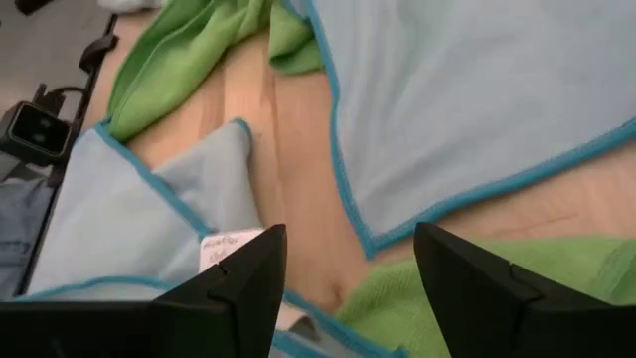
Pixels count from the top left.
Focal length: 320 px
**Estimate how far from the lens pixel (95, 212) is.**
approximately 9.8 inches

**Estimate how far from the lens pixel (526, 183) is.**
approximately 6.0 inches

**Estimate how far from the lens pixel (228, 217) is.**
approximately 7.4 inches

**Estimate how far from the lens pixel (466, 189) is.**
approximately 6.3 inches

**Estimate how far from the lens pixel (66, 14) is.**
approximately 20.7 inches

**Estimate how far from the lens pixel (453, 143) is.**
approximately 6.8 inches

